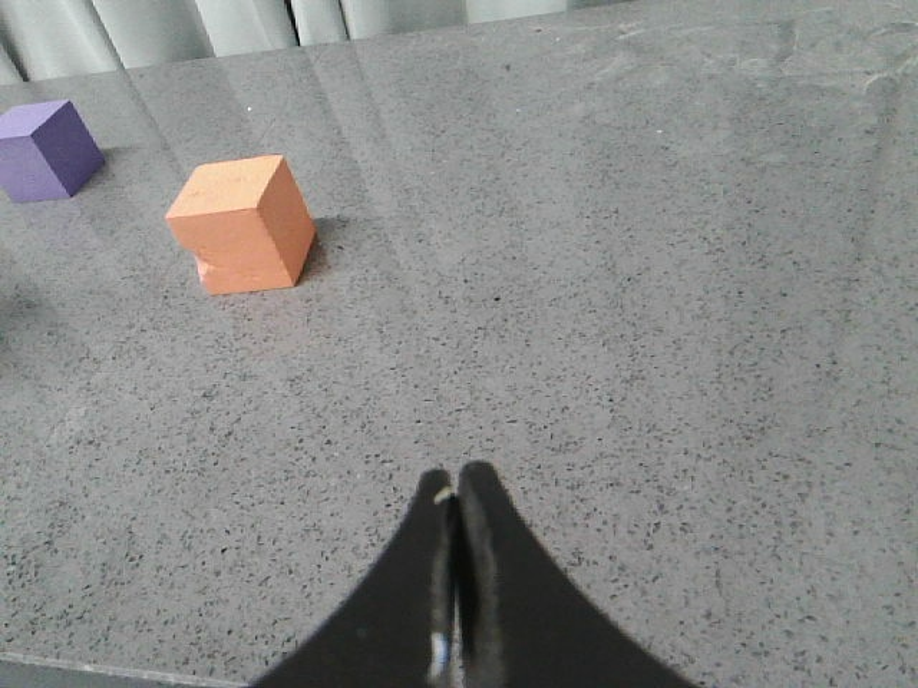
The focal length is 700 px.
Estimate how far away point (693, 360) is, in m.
0.341
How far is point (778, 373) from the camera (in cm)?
32.6
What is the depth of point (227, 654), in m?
0.280
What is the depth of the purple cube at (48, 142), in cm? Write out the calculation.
Real span ≈ 7.8 cm
Edge pixels: (44, 103), (54, 199)
Apparent span = √((54 − 44)² + (199 − 103)²) = 97 px
Distance = focal length × real span ÷ apparent span = 700 × 7.8 ÷ 97 = 56.3 cm
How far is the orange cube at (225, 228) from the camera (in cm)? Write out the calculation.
Real span ≈ 8.8 cm
Edge pixels: (176, 235), (311, 216)
Apparent span = √((311 − 176)² + (235 − 216)²) = 136 px
Distance = focal length × real span ÷ apparent span = 700 × 8.8 ÷ 136 = 45.3 cm
